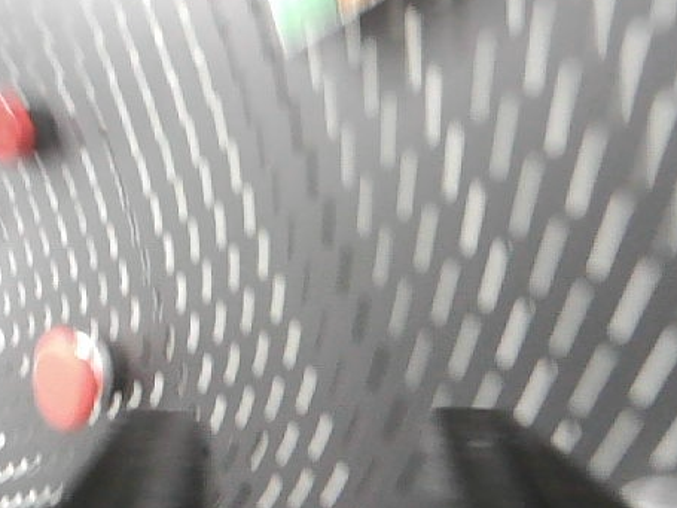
Q1. Determine whether the spot at pixel (374, 102) is positioned farther from the camera than the spot at pixel (206, 69). (yes/no)
A1. no

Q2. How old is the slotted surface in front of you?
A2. I can't tell its age from a photo.

Q3. depth of the spot at pixel (429, 14)
A3. Depth: 197mm.

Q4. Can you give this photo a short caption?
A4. Dark slotted surface with round red objects

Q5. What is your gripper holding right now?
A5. I don't see anything held between the dark, blurry fingers at the bottom of the view.

Q6. So how far is the pegboard at (432, 228) from the spot at pixel (374, 102)?
A6. I'd say 41mm.

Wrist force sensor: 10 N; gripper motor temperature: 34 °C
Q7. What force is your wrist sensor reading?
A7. 10 N

Q8. What depth does the camera see the pegboard at (432, 228) at?
A8. It's about 200mm away.

